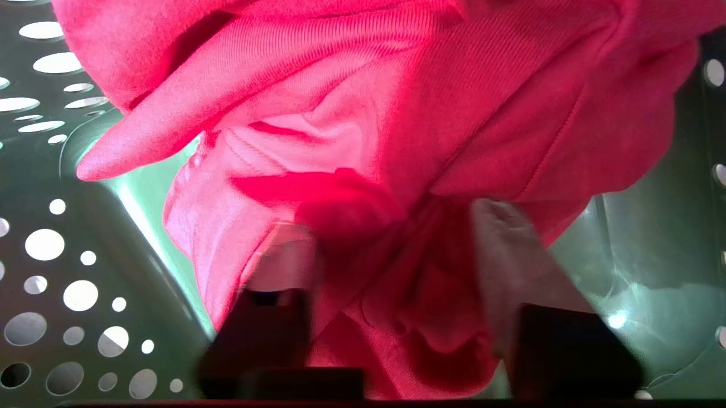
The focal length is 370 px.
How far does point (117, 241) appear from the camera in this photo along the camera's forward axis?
24.5cm

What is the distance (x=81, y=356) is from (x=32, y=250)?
7.1cm

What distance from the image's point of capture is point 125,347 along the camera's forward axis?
24.8cm

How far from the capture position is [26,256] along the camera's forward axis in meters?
0.211

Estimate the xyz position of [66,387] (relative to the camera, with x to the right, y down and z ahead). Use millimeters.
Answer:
(-177, 110, 218)

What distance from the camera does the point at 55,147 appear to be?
0.207m

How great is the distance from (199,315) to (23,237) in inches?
4.69

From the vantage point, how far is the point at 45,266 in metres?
0.218

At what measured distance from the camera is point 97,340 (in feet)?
0.770

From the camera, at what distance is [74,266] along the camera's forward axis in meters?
0.229

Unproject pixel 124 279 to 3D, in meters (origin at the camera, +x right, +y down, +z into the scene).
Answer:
(-0.162, 0.052, 0.249)

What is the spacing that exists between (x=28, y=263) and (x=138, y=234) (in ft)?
0.188

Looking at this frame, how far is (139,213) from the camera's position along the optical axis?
0.810 feet

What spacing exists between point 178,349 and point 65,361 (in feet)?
0.236

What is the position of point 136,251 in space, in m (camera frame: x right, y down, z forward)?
(-0.155, 0.033, 0.252)

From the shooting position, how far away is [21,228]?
0.209 metres

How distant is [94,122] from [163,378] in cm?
18.4
